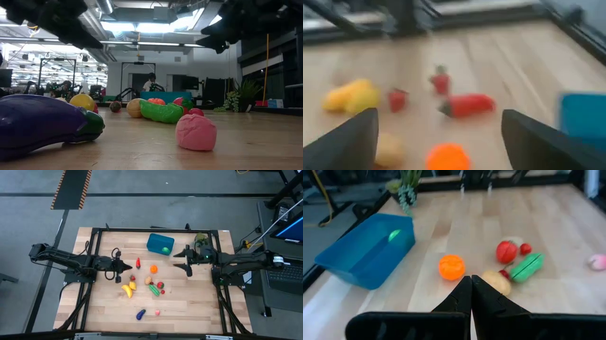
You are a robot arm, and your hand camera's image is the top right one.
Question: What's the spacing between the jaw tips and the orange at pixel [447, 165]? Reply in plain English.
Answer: The distance from the fingertips to the orange at pixel [447, 165] is 19.4 centimeters.

